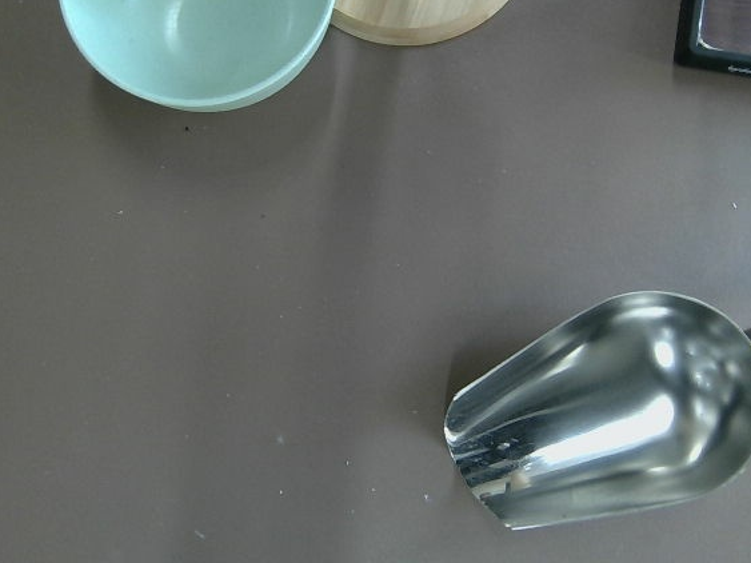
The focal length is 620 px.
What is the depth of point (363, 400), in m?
0.33
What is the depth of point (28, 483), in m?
0.32
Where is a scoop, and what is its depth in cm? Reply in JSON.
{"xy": [610, 410], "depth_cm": 30.2}
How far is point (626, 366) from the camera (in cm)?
30.0
